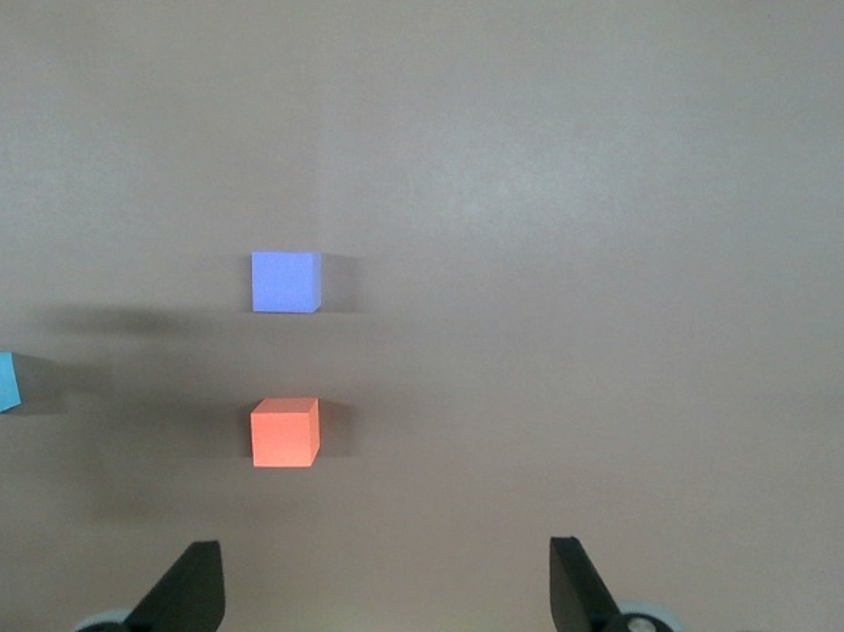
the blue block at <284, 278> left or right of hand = left
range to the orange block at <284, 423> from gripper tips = 44.5 cm
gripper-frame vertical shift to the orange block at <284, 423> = down 7.1 cm
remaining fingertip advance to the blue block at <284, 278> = 40.1 cm
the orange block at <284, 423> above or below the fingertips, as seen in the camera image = above
